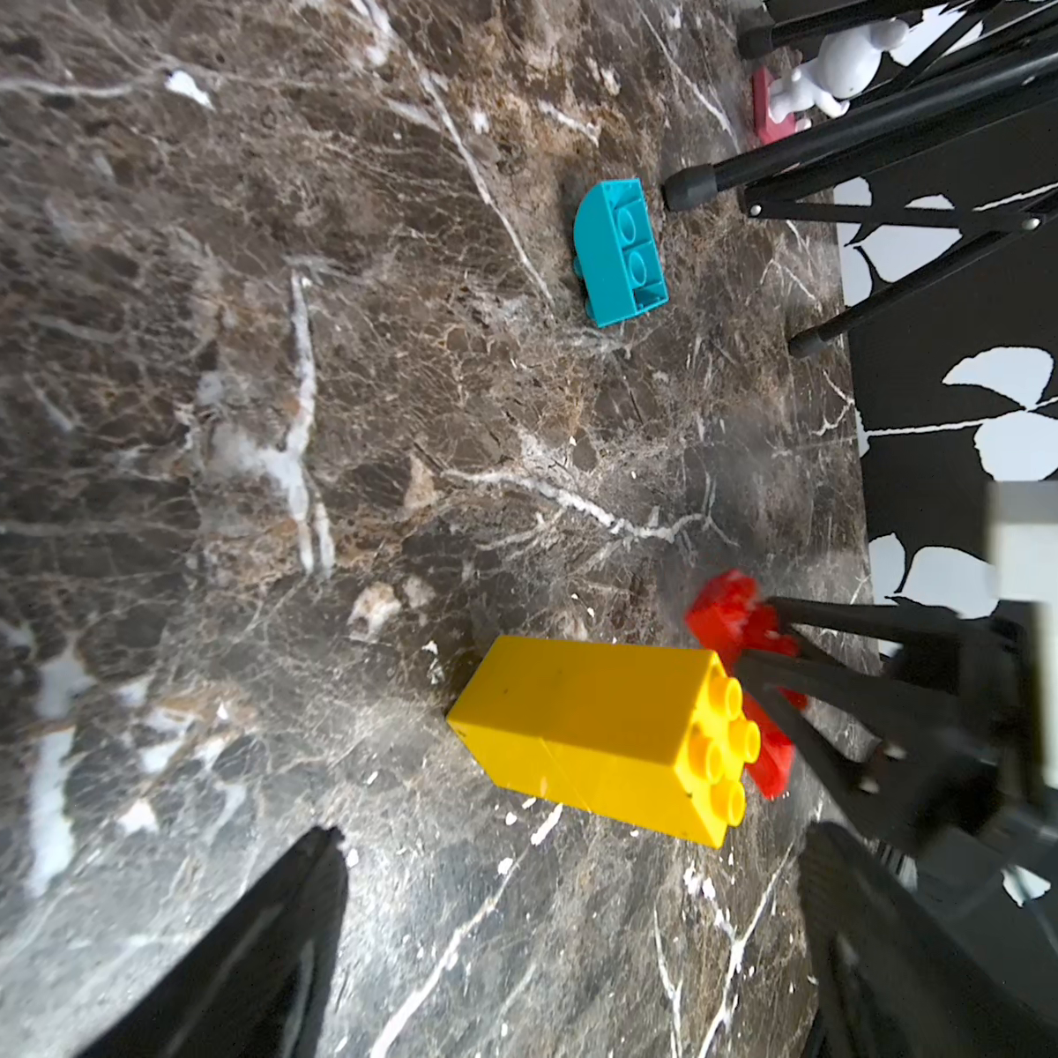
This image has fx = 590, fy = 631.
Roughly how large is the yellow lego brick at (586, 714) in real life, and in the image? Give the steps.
Real size ≈ 8.3 cm
Edge pixels: (470, 682), (752, 760)
Apparent size = √((752 - 470)² + (760 - 682)²) = 293 px
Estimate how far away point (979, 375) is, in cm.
64.0
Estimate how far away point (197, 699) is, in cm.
12.6
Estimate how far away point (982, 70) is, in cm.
26.7
